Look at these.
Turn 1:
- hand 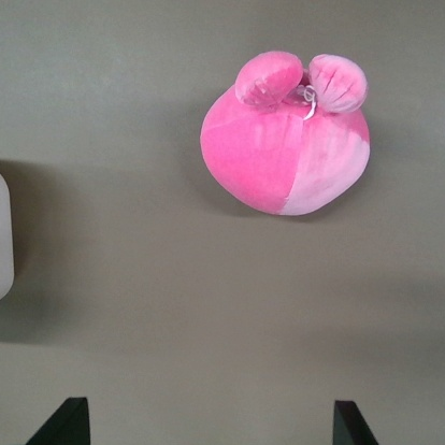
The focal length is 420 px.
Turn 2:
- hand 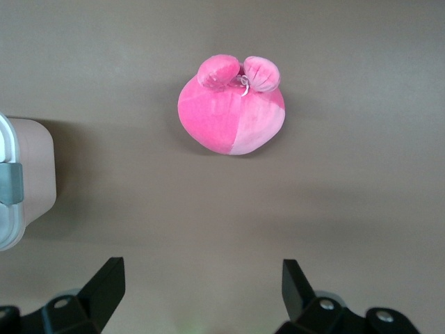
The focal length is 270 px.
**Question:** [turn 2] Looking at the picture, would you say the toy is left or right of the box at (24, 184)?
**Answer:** right

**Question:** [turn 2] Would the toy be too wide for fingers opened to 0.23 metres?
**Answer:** No

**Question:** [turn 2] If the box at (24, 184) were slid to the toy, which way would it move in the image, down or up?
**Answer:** up

